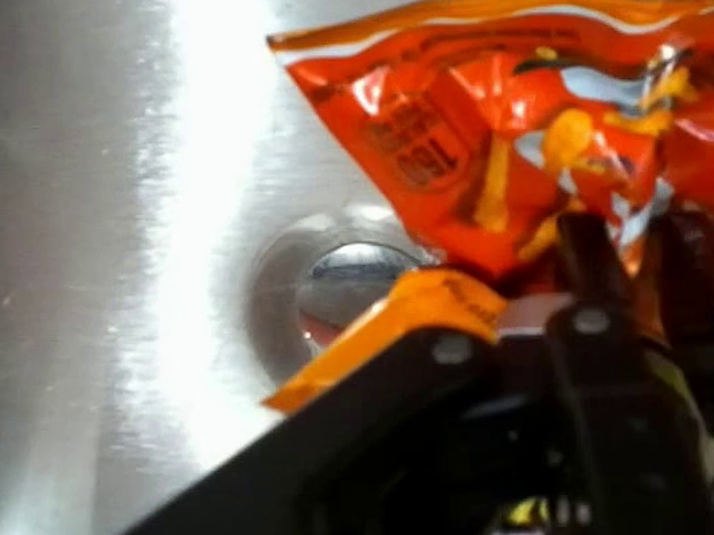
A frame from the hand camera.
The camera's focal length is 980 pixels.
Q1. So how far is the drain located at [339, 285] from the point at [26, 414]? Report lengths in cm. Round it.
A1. Roughly 11 centimeters

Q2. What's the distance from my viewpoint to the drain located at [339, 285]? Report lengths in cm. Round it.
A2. Roughly 26 centimeters

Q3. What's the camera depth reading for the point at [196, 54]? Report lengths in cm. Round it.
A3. Roughly 24 centimeters

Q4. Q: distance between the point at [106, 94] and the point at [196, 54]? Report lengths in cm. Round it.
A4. Roughly 3 centimeters

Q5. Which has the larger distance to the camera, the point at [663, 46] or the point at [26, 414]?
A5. The point at [26, 414]

